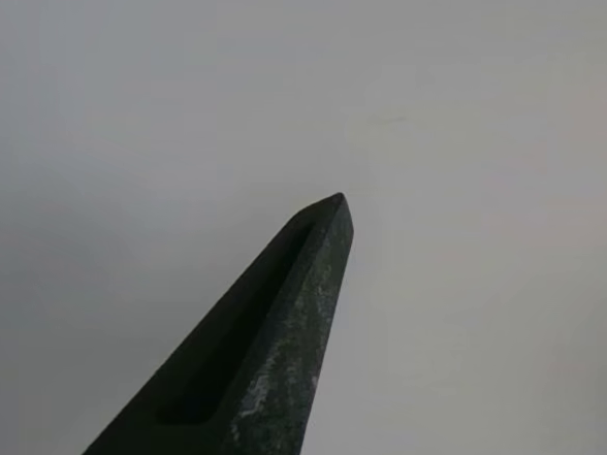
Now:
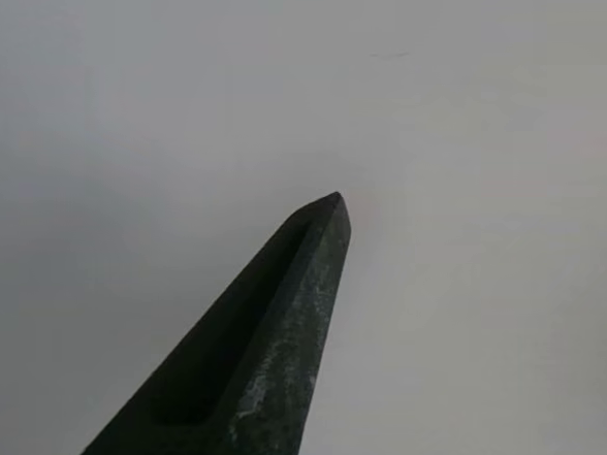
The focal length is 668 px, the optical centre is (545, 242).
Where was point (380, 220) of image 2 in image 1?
[375, 271]
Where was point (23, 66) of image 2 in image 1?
[48, 128]
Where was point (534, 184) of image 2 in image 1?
[520, 237]
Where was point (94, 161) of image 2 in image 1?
[110, 215]
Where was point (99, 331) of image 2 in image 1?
[108, 375]
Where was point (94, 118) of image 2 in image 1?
[112, 175]
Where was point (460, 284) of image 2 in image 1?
[450, 331]
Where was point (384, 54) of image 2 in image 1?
[382, 117]
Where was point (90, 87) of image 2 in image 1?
[109, 147]
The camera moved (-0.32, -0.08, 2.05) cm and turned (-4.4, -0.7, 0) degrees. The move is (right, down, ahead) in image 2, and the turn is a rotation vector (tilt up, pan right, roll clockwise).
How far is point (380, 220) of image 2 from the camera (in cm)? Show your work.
Match in image 1: (375, 271)
Lens distortion: small
Without the rotation = (375, 271) rotated by (4.4, 0.7, 0) degrees = (384, 220)
Disparity in x = 384 − 380 = 4 px, too small to triangulate
Depth ≈ 28.5 cm
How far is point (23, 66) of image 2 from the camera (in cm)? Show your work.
Match in image 1: (48, 128)
Lens distortion: too large to triangulate
Depth ≈ 26.4 cm
